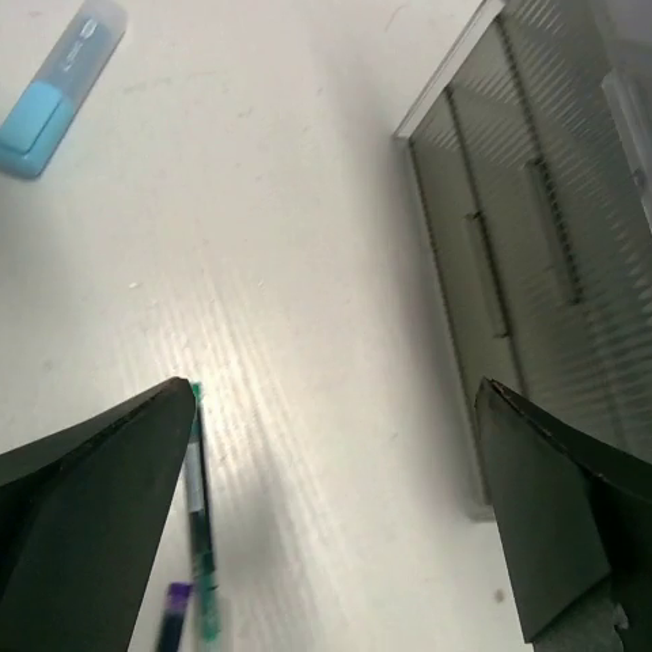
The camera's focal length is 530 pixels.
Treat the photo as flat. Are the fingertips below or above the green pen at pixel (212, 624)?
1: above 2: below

1: above

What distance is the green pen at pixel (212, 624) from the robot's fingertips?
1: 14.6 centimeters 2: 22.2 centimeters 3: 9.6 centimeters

1: 14.6 centimeters

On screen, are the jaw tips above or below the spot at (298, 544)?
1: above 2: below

1: above

